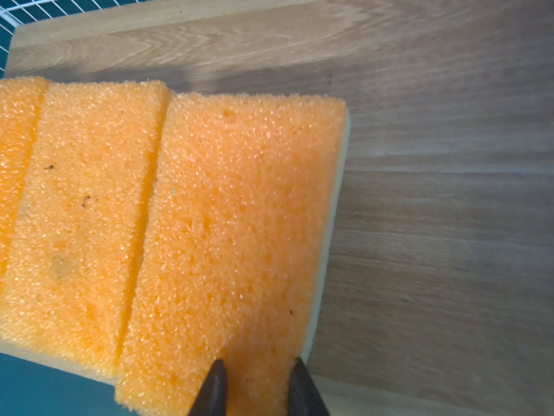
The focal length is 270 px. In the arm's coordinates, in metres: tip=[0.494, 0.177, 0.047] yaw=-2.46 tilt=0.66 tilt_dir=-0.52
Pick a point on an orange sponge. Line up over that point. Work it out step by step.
Orange sponge: at (243, 211)
Spot straight below the gripper: (251, 376)
Gap right in the image ≈ -0.001 m
Gap up in the image ≈ 0.055 m
Image right, in the arm's axes = (cos(yaw), sin(yaw)) = (cos(-2.46), sin(-2.46)) = (-0.777, -0.630)
Image up, in the arm's axes = (-sin(yaw), cos(yaw)) = (0.630, -0.777)
Move = gap right × image right + gap up × image up = -0.001 × (-0.777, -0.630) + 0.055 × (0.630, -0.777) = (0.035, -0.042) m
Target = tip + move = (0.494, 0.177) + (0.035, -0.042) = (0.529, 0.135) m
Distance to move = √(0.035² + (-0.042)²) = 0.055 m
Lined up to begin with (within 0.02 m)? 0.055 ≥ 0.02, so no
